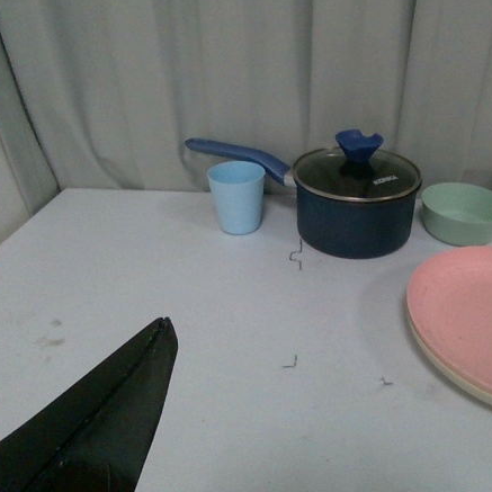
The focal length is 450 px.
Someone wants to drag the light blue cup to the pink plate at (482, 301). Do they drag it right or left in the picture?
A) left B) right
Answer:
B
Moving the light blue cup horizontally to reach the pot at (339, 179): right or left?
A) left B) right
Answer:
B
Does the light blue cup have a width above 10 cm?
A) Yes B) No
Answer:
B
